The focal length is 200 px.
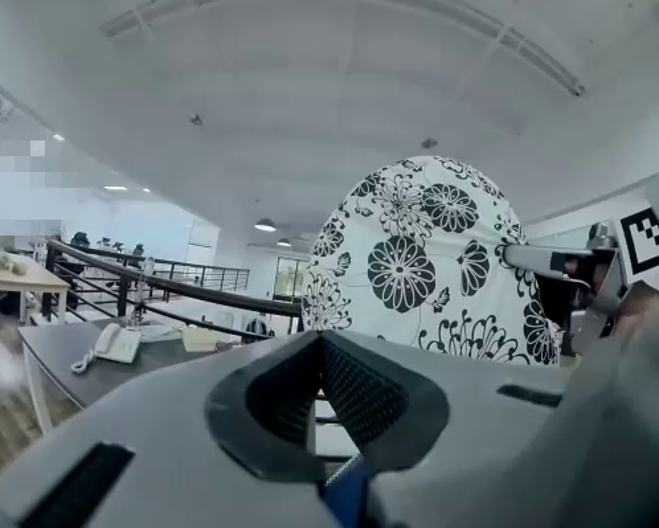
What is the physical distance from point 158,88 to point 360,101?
312.8cm

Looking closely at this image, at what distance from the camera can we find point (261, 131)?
9.792ft

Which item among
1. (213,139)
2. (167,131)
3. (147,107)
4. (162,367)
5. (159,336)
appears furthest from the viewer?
(213,139)

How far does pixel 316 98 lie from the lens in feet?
7.296

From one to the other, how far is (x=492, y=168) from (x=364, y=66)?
2.819m

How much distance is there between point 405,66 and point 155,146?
146.91 inches

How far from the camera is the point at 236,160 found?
3933mm

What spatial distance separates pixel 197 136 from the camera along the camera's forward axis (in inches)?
115.49

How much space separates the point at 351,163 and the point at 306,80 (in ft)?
6.861

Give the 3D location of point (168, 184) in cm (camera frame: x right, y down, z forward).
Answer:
(-280.5, -130.9, 268.3)

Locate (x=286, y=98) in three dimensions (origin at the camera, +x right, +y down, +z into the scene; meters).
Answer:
(-0.594, -2.363, 2.240)

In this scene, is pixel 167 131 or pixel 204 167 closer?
pixel 167 131

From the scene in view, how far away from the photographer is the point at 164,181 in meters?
2.582

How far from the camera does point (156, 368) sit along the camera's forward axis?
588 millimetres

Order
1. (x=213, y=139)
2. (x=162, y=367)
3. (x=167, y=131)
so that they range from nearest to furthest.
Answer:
(x=162, y=367)
(x=167, y=131)
(x=213, y=139)

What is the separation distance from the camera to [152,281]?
1110 mm

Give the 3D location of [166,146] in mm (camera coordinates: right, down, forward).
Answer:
(-2692, -1863, 2317)

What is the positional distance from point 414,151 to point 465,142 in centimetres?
90.1

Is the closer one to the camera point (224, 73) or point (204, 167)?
point (224, 73)

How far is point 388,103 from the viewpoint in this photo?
2209mm

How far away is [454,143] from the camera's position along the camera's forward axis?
276.2cm

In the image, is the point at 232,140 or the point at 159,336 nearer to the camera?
the point at 159,336

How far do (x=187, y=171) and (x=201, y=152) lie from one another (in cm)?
64.9
